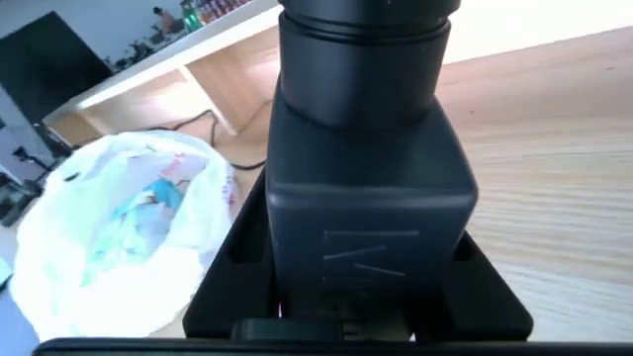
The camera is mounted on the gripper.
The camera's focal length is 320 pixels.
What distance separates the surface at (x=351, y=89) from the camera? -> 6.3 centimeters
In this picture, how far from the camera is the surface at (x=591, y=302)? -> 19.4 centimeters
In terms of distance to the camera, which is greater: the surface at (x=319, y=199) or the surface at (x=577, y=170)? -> the surface at (x=577, y=170)
